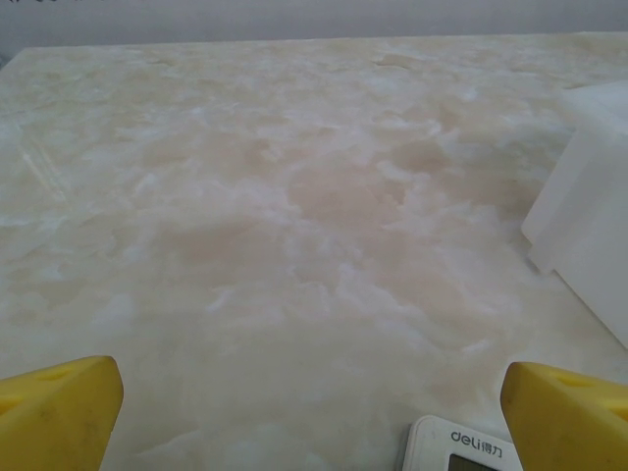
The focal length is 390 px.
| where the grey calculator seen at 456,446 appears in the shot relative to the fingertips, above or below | Below. |
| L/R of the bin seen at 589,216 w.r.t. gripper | Right. |
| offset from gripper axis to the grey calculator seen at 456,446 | 49 millimetres right, 48 millimetres down. |
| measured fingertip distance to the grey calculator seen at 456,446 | 70 millimetres. |
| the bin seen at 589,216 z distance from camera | 160 millimetres. |
